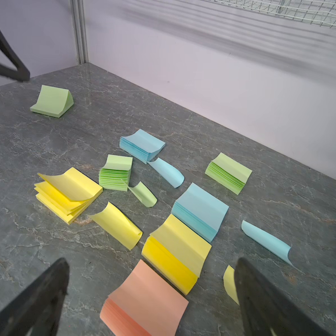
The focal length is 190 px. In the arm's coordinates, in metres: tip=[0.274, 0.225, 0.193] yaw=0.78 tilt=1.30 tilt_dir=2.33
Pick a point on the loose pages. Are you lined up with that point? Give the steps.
Loose pages: at (116, 225)
Where the gripper would land, going straight down: (136, 327)
Error right in the picture: about -0.037 m
Error up in the picture: about 0.124 m
Picture right, in the arm's axes = (cos(yaw), sin(yaw)) = (cos(0.78), sin(0.78)) = (0.711, 0.703)
Picture up, in the arm's axes = (-sin(yaw), cos(yaw)) = (-0.703, 0.711)
Move = error right * picture right + error up * picture up = -0.037 * (0.711, 0.703) + 0.124 * (-0.703, 0.711) = (-0.113, 0.062) m
Goal = tip + move = (0.274, 0.225) + (-0.113, 0.062) = (0.161, 0.287) m
Length of the move = sqrt((-0.113)^2 + 0.062^2) = 0.129 m
Lined up (within 0.02 m)? 0.129 >= 0.02, so no
